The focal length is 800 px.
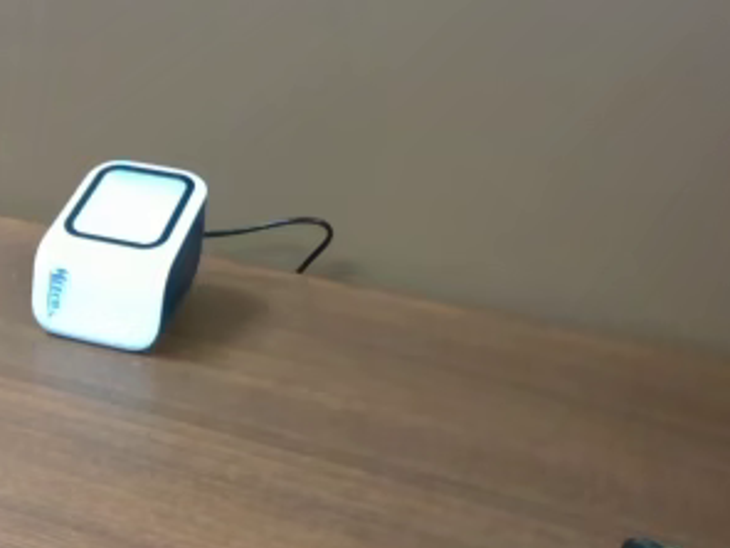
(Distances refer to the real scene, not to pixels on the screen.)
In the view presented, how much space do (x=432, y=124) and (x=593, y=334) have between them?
19.6cm

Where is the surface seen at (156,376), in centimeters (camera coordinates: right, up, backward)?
(-12.7, -6.3, -47.5)

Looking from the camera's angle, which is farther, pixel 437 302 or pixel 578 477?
pixel 437 302

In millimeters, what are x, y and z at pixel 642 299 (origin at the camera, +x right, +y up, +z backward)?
(199, -19, -631)

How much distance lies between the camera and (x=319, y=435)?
45.2cm

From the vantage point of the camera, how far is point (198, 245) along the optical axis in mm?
541

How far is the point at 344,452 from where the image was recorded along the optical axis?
17.37 inches

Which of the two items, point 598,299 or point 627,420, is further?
point 598,299

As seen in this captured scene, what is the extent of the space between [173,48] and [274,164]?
0.391 ft

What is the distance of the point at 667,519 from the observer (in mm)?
439

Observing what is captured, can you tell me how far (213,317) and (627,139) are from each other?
31.1cm

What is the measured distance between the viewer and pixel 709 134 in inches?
22.89

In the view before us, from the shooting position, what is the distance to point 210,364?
1.645 feet

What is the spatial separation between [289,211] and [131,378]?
223 mm

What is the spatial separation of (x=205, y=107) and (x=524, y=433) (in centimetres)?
33.7

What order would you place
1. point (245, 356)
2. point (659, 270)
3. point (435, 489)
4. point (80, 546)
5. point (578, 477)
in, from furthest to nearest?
point (659, 270) → point (245, 356) → point (578, 477) → point (435, 489) → point (80, 546)

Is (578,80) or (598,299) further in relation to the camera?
(598,299)

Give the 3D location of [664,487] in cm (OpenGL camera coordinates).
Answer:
(15.8, -11.5, -46.5)

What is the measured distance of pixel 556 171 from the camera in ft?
1.980

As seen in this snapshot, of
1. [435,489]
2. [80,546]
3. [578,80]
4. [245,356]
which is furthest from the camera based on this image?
[578,80]

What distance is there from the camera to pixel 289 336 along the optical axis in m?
0.550

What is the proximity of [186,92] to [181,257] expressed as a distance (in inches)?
6.95

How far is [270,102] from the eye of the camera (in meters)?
0.612
